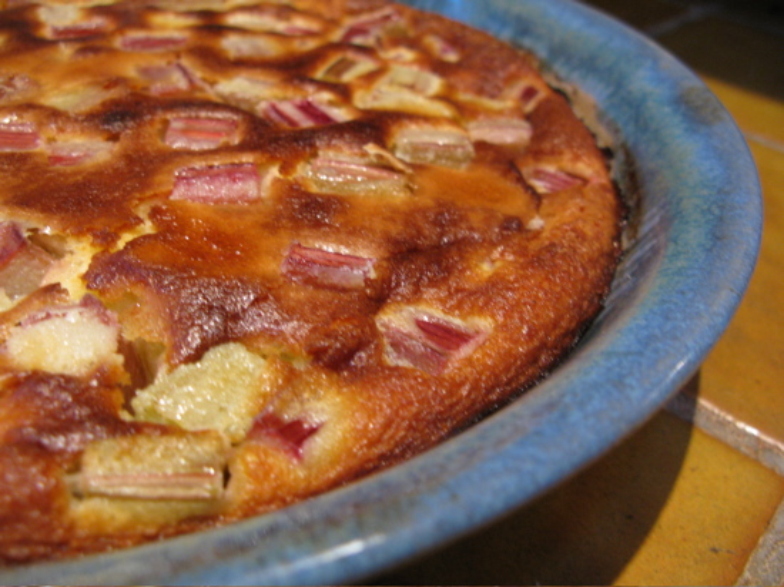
the chunk of rhubarb @ (156,468) length estimate: 2.4 cm.
lens-to-chunk of rhubarb @ (156,468) distance: 17.3 cm.
